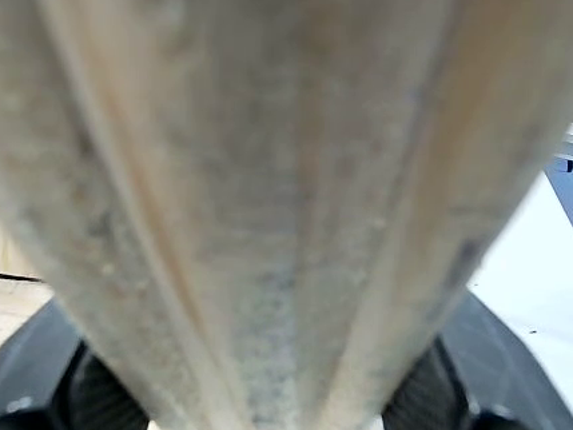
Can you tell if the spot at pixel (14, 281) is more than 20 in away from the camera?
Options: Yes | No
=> No
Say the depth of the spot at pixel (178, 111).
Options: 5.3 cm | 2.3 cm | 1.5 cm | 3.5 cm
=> 3.5 cm
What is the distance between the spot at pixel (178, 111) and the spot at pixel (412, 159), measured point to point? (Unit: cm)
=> 2.3 cm
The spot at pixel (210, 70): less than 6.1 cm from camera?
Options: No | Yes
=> Yes
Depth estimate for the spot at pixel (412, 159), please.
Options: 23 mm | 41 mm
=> 41 mm
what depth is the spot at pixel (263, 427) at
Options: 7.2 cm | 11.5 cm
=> 7.2 cm
